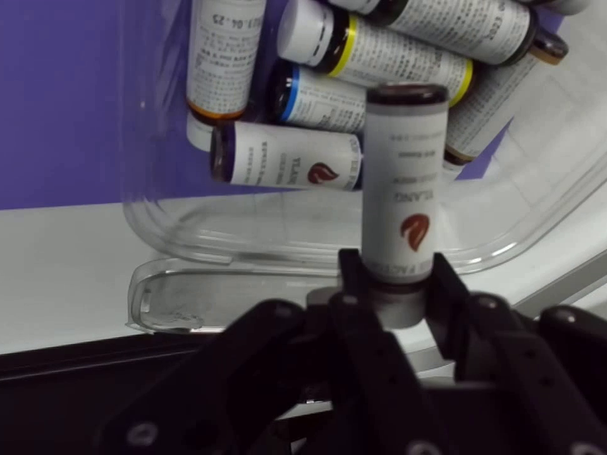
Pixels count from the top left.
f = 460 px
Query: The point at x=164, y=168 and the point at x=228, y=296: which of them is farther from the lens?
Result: The point at x=228, y=296
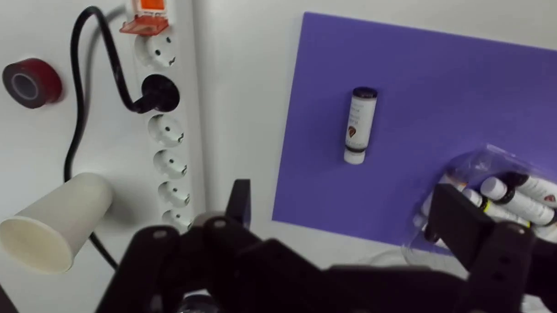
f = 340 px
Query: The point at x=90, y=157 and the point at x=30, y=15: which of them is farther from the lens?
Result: The point at x=90, y=157
